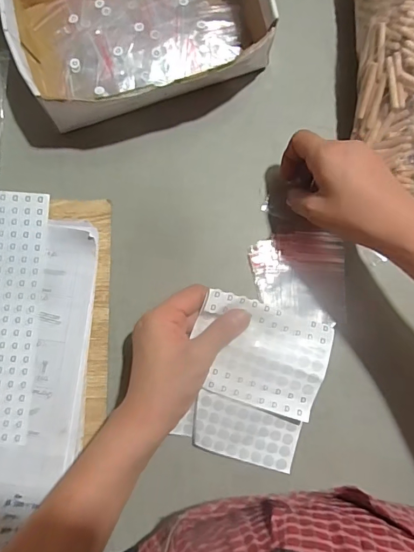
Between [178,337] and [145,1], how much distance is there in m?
0.358

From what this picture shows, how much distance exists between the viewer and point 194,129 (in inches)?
16.86

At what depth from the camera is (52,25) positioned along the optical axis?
1.437ft

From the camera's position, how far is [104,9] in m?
0.437

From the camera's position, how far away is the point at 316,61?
1.495 ft

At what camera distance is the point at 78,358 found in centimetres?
39.7

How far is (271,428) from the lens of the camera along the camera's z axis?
1.318ft

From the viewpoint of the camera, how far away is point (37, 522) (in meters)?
0.324

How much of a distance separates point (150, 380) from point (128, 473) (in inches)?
2.74

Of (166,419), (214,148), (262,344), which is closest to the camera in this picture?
(166,419)

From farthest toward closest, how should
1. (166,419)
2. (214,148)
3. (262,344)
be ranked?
(214,148)
(262,344)
(166,419)

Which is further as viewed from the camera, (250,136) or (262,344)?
(250,136)

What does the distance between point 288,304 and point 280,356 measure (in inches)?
2.02

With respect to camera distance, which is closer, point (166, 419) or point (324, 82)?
point (166, 419)

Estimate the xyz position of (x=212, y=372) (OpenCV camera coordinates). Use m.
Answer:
(0.005, 0.086, 0.387)

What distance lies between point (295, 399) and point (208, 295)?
0.408ft

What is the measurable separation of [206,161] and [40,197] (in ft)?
0.551

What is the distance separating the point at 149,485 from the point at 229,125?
457mm

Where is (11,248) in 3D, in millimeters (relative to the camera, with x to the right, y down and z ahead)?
(-188, -26, 404)

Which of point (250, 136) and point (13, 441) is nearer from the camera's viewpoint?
point (13, 441)

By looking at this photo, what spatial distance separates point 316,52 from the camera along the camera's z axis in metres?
0.457

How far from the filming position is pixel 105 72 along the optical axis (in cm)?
43.0

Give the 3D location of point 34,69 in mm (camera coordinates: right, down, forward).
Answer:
(-177, -213, 423)
